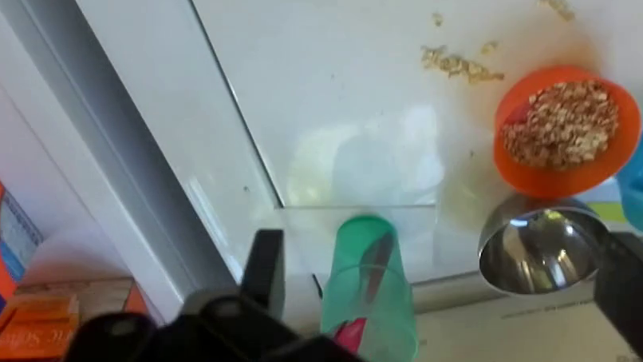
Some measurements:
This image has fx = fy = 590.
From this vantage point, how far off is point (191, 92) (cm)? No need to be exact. 52 cm
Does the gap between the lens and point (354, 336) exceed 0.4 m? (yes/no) yes
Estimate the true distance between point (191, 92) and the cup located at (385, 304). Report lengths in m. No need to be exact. 0.25 m
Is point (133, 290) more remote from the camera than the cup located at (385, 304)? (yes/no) yes
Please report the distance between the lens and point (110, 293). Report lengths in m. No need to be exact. 0.64 m
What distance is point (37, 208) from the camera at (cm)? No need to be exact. 61 cm
